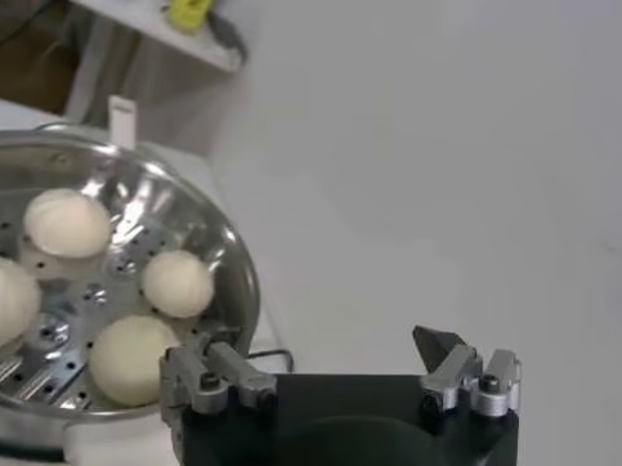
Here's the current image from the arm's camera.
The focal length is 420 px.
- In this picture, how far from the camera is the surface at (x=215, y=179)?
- 94.5 cm
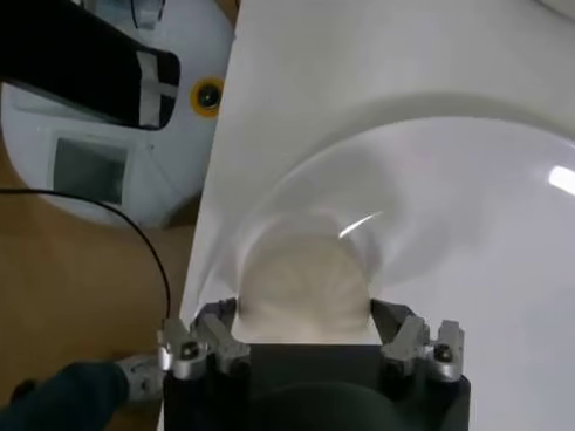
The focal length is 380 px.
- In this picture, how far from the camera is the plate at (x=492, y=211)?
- 23.4 cm
